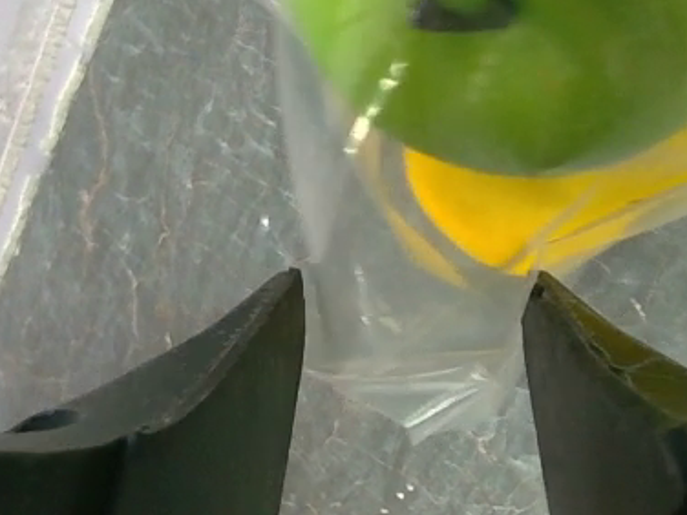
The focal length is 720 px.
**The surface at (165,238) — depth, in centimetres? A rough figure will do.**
The camera is 39 cm from the surface at (165,238).

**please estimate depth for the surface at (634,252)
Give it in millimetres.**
It's 214 mm away.

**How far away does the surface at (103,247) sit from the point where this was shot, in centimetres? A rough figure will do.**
That's 44 cm.

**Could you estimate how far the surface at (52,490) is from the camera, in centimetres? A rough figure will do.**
I'd estimate 5 cm.

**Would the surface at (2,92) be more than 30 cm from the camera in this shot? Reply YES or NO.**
YES

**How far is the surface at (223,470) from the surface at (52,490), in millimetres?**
41 mm

